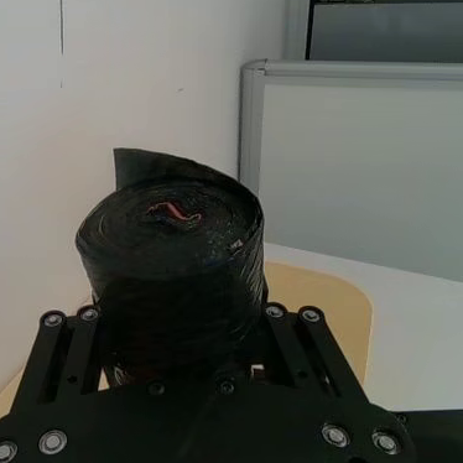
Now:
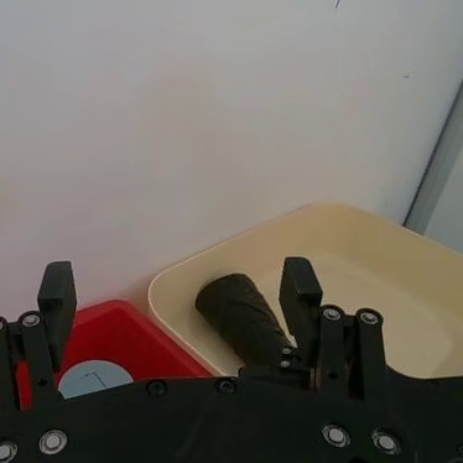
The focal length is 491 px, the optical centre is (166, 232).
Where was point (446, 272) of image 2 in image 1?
[284, 285]
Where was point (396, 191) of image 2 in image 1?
hidden
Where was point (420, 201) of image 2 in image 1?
hidden
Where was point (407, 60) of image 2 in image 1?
[175, 73]
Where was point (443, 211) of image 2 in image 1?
[267, 198]
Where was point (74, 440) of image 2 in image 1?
on the gripper
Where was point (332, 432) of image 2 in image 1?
on the gripper
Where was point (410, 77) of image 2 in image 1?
[185, 89]
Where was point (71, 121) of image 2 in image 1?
out of view
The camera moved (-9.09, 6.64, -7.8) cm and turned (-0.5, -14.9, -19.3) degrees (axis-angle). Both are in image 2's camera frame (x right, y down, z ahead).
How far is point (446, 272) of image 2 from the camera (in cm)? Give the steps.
Same point in image 1: (284, 285)
Lens distortion: small
Without the rotation = (284, 285) rotated by (0.5, 14.9, 19.3) degrees = (402, 348)
Shift in y = 348 − 272 = 76 px
Pixels from centre = 348 − 232 = 116 px
Depth = (focal length × move down − pixels from centre × move ahead) ÷ shift = (491 × 6.64 − 116 × (-7.8)) ÷ 76 = (3260.24 − (-904.8)) ÷ 76 = 4165.04 ÷ 76 = 54.8 cm
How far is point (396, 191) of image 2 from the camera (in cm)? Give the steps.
Same point in image 1: hidden, so can't triangulate
Depth by eye ≈ 78.1 cm
